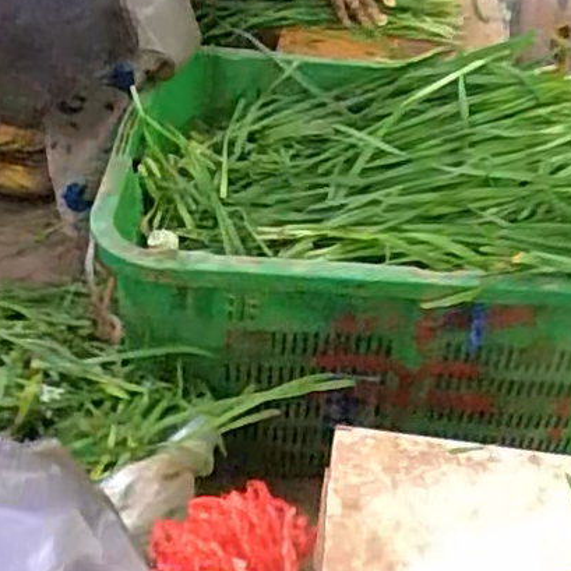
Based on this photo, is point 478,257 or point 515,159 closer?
point 478,257

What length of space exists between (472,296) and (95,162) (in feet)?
1.82

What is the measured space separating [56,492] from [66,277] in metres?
0.93

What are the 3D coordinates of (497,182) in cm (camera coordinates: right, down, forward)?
(23.4, -11.3, 90.4)

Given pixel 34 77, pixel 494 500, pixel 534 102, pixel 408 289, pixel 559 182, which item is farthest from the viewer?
pixel 34 77

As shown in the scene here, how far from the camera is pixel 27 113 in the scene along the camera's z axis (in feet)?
3.74

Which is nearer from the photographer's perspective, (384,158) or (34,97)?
(384,158)

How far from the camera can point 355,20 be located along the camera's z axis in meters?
1.32

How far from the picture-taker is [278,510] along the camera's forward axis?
71.4 cm

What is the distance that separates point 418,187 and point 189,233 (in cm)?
27.3

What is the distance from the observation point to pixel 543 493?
0.65 meters

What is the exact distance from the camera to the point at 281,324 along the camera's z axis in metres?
0.86

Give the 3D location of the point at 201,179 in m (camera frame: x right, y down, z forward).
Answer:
(-0.104, -0.134, 1.054)

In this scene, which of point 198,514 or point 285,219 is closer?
point 198,514

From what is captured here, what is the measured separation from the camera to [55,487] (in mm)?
409

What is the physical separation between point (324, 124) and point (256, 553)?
60.3cm

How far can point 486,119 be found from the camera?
39.47 inches

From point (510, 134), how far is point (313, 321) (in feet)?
1.14

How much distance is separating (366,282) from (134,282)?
8.81 inches

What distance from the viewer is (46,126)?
3.794 feet

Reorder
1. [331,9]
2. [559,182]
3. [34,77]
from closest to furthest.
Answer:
[559,182] → [34,77] → [331,9]

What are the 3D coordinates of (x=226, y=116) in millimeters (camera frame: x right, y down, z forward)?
(-83, -240, 1181)

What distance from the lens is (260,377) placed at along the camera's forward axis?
905mm
